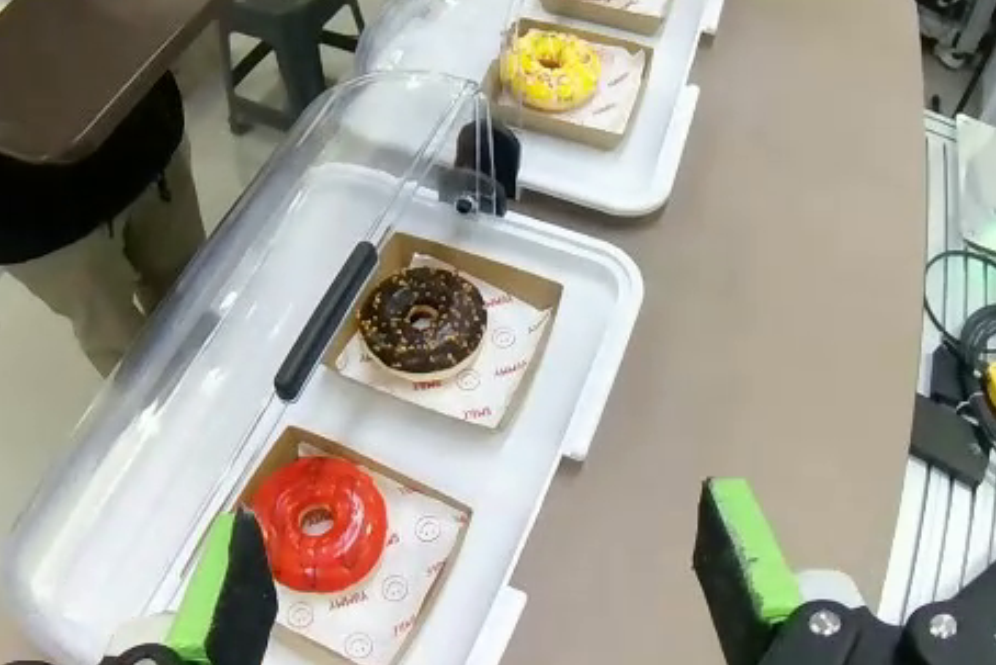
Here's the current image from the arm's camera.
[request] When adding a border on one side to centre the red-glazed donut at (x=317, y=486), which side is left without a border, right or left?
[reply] Right.
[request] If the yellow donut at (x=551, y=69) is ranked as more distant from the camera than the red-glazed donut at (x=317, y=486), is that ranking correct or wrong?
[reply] Correct.
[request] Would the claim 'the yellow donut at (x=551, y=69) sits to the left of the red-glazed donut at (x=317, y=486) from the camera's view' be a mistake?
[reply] Yes.
